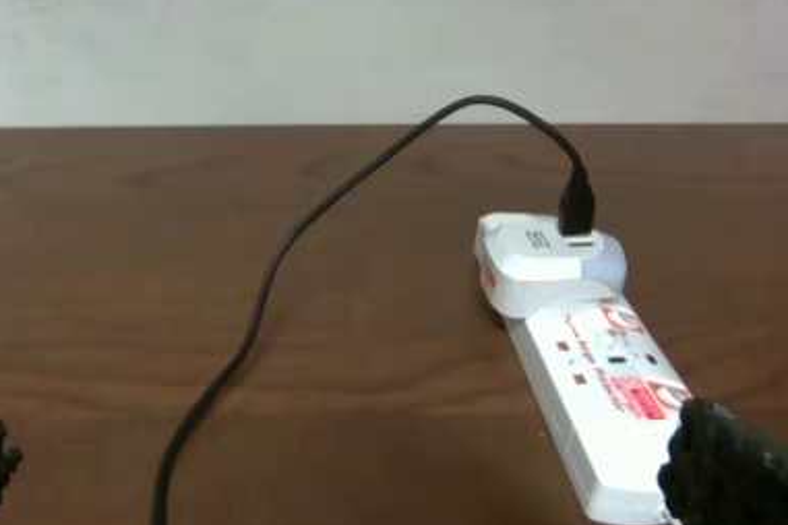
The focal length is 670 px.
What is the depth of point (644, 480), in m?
0.262
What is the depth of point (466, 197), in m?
0.489
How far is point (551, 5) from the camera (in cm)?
56.6
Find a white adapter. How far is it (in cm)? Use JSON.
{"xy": [609, 387], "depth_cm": 30.1}
